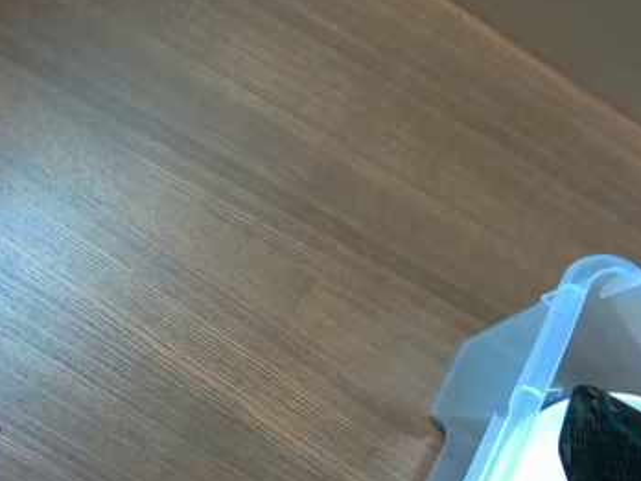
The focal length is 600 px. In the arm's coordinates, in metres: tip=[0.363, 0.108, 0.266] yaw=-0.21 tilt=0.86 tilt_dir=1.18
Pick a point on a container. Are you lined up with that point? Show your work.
Container: at (623, 314)
Where the gripper would land if it went straight down: (181, 435)
Gap right in the picture ≈ 0.207 m
Gap up in the picture ≈ 0.057 m
Picture right, in the arm's axes = (cos(yaw), sin(yaw)) = (cos(-0.21), sin(-0.21)) = (0.978, -0.208)
Picture up, in the arm's axes = (-sin(yaw), cos(yaw)) = (0.208, 0.978)
Move = gap right × picture right + gap up × picture up = 0.207 × (0.978, -0.208) + 0.057 × (0.208, 0.978) = (0.214, 0.013) m
Goal = tip + move = (0.363, 0.108) + (0.214, 0.013) = (0.577, 0.121) m
Distance to move = √(0.214² + 0.013²) = 0.214 m
Lined up (within 0.02 m)? 0.214 ≥ 0.02, so no
